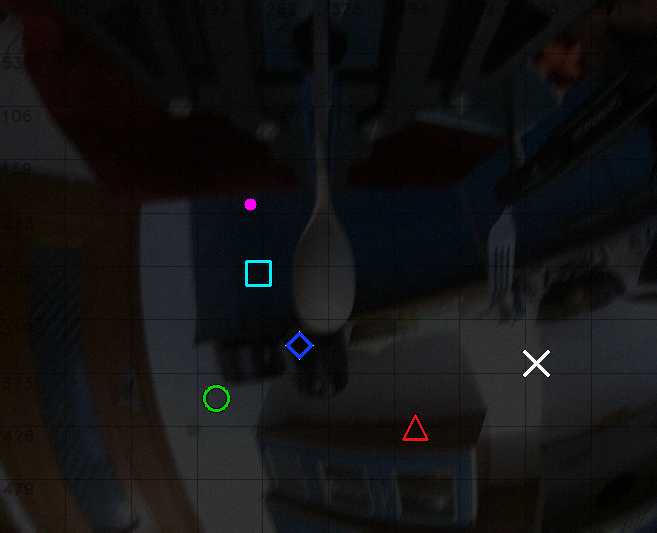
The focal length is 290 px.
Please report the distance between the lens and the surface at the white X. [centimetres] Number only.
83.0
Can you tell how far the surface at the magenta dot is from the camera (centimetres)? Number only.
105.8
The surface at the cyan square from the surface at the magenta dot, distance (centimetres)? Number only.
27.7
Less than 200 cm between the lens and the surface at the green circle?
Yes
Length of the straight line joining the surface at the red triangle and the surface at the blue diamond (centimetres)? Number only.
60.5
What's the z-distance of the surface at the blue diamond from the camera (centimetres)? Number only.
108.5
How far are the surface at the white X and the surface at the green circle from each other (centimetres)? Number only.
142.3
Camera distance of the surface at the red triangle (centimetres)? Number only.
102.1
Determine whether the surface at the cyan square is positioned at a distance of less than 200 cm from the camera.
Yes
